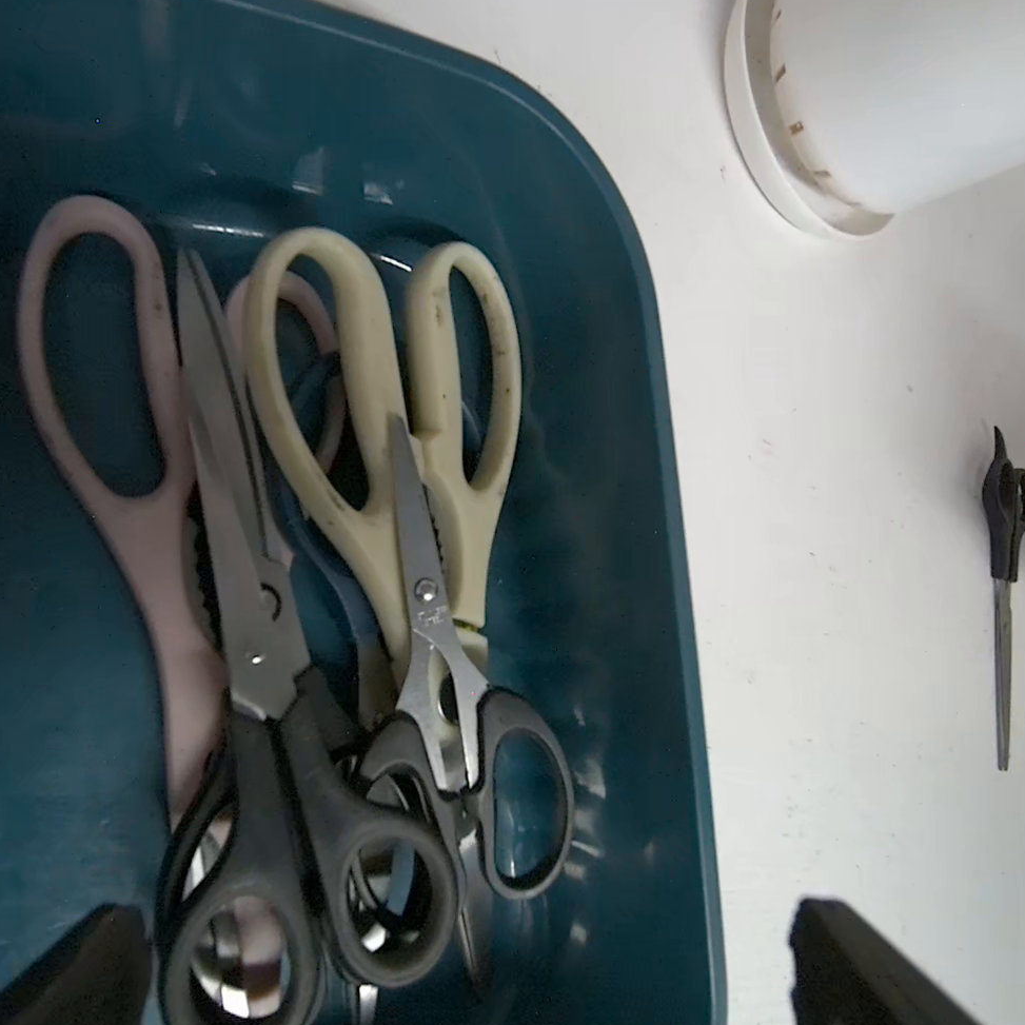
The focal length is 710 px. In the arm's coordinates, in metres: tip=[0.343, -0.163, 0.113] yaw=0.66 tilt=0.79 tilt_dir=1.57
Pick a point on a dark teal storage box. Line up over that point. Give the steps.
Dark teal storage box: at (11, 70)
Where the gripper would land: (306, 814)
Gap right in the picture: about -0.062 m
Gap up in the picture: about 0.129 m
Picture right, in the arm's axes = (cos(yaw), sin(yaw)) = (cos(0.66), sin(0.66)) = (0.790, 0.613)
Picture up, in the arm's axes = (-sin(yaw), cos(yaw)) = (-0.613, 0.790)
Move = gap right * picture right + gap up * picture up = -0.062 * (0.790, 0.613) + 0.129 * (-0.613, 0.790) = (-0.128, 0.064) m
New position = tip + move = (0.343, -0.163) + (-0.128, 0.064) = (0.215, -0.099) m
Length of the move = sqrt((-0.128)^2 + 0.064^2) = 0.143 m
Lined up to begin with (within 0.02 m)? 0.143 >= 0.02, so no
